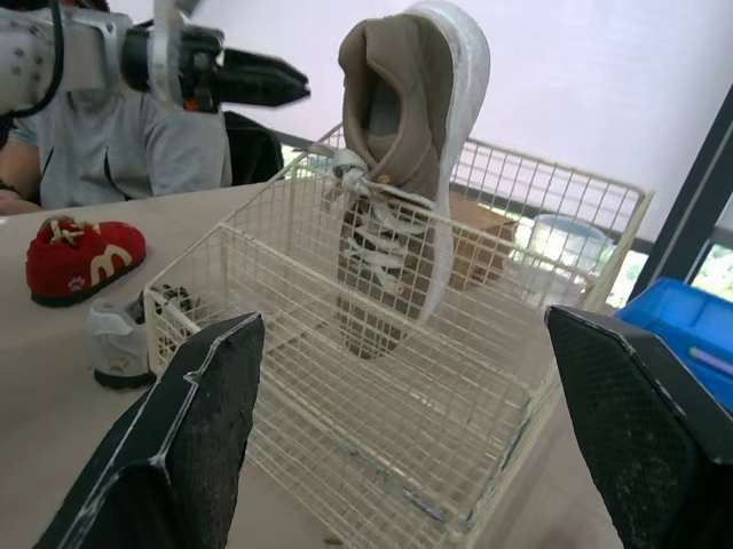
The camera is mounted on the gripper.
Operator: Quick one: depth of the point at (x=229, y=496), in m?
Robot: 0.077 metres
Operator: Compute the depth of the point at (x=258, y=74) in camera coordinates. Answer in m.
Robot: 0.341 metres
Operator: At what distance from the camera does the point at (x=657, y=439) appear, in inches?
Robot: 2.5 inches
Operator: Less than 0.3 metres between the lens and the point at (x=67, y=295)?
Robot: no
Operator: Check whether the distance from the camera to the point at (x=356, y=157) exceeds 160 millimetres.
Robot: yes
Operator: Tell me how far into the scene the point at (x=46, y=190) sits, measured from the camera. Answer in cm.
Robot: 90.8 centimetres
